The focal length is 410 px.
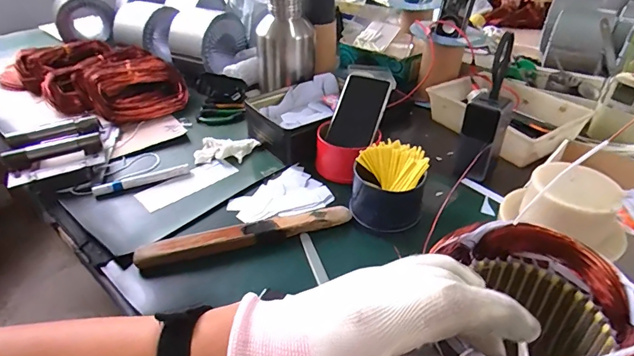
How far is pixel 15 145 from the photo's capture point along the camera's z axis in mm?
697

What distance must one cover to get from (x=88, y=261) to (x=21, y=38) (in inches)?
48.09

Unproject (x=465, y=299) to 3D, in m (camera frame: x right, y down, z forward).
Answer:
(0.071, 0.059, 0.197)

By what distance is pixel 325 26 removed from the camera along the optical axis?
87.7 cm

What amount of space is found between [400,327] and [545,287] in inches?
6.68

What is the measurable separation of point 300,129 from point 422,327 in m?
0.49

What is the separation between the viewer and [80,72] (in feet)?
2.78

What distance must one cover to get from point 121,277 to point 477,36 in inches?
30.28

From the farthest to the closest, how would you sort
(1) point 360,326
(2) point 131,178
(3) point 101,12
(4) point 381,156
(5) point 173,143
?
(3) point 101,12
(5) point 173,143
(2) point 131,178
(4) point 381,156
(1) point 360,326

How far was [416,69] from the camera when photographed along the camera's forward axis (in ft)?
3.01

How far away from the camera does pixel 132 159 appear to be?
70.3cm

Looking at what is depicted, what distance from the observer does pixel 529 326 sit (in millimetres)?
202

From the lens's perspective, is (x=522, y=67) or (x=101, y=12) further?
(x=101, y=12)

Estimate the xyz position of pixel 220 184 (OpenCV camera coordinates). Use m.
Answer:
(-0.152, 0.011, 0.641)

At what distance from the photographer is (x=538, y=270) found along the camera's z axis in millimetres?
311

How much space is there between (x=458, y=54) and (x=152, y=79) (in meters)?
0.65

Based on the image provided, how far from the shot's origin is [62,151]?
66.1 cm

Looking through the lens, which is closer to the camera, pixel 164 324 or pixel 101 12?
pixel 164 324

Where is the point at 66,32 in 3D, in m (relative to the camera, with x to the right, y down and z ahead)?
(-0.789, -0.458, 1.277)

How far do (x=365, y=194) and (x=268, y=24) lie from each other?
44.6 centimetres

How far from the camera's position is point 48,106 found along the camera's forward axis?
0.87 metres

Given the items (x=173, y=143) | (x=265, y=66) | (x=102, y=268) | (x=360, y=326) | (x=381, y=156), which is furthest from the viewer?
(x=265, y=66)

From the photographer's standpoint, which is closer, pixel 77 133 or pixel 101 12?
pixel 77 133
